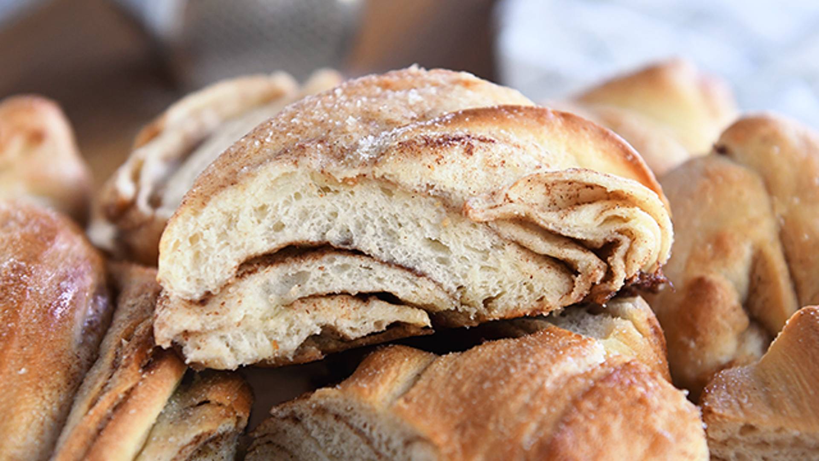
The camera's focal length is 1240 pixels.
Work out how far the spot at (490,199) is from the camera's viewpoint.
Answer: 21.5 cm
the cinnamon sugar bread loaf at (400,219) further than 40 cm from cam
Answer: no
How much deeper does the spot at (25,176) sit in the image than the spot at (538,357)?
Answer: 9.6 cm
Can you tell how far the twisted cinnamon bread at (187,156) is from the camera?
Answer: 30.3 cm
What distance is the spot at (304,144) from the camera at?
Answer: 21.9 cm
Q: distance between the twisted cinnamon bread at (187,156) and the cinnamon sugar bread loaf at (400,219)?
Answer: 10.0 cm
